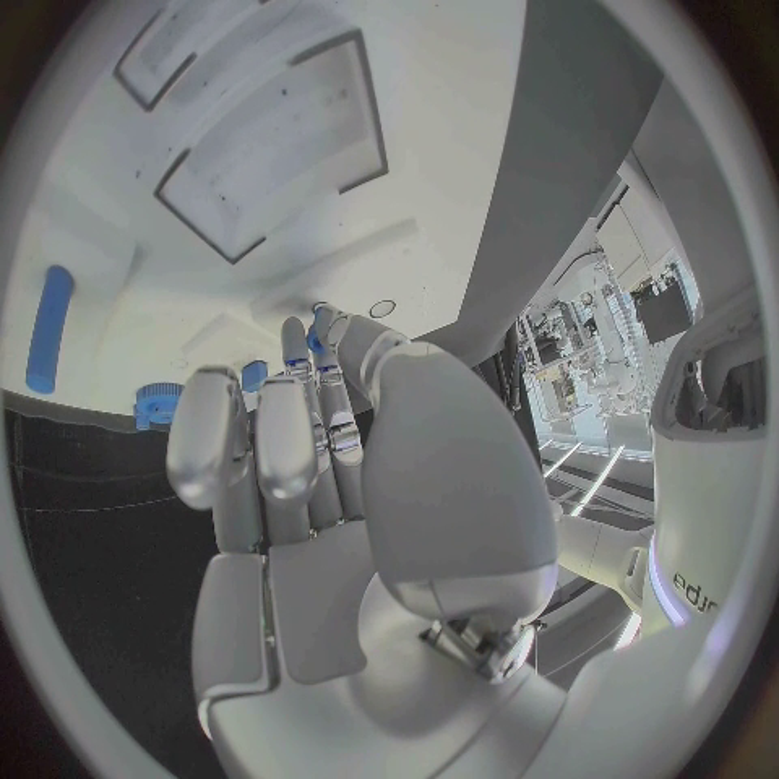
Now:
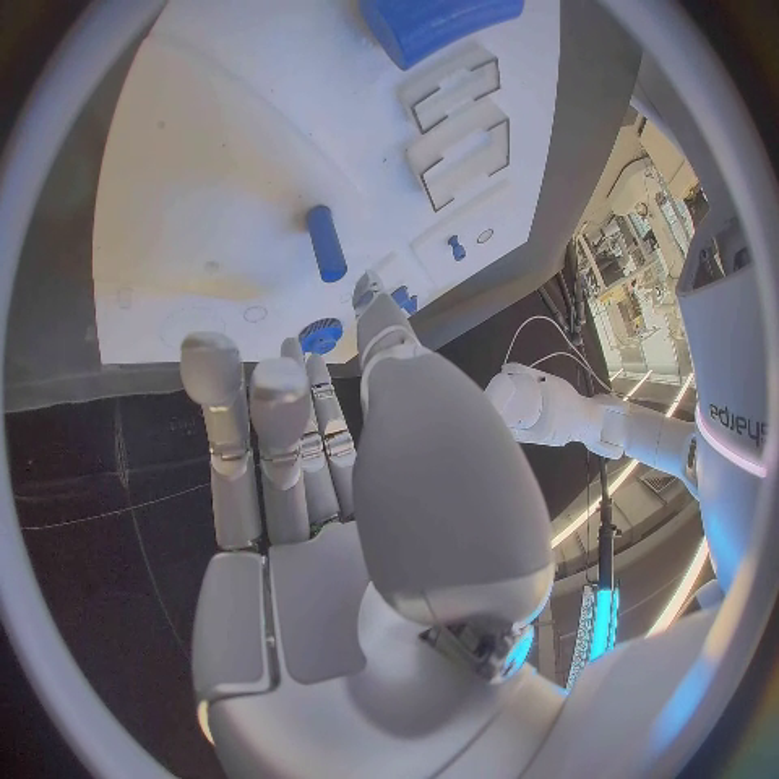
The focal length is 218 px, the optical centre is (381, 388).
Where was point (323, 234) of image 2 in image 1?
moved
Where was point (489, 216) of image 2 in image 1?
[386, 278]
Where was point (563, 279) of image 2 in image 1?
[501, 361]
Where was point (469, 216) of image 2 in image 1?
[345, 274]
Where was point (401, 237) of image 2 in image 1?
[223, 298]
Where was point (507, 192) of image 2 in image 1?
[417, 242]
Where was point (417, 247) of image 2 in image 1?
[260, 313]
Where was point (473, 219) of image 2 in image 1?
[354, 280]
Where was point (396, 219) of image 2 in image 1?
[201, 271]
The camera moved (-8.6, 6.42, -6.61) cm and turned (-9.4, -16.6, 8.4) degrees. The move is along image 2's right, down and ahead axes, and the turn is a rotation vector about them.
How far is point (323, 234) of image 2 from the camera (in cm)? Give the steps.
In image 1: it moved, so can't triangulate
Depth ~ 11.5 cm
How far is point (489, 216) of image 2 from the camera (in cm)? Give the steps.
In image 1: (386, 278)
Lens distortion: too large to triangulate
Depth ~ 19.4 cm
